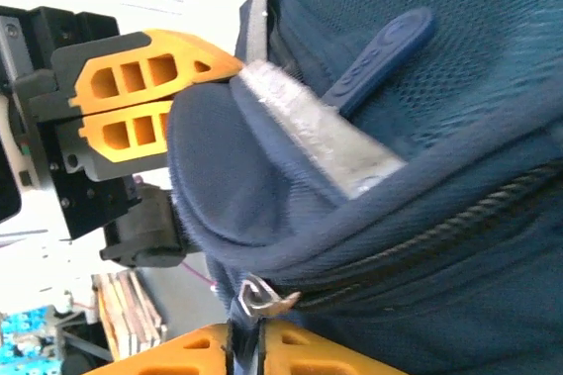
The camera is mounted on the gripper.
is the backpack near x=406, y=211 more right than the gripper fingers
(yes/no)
yes
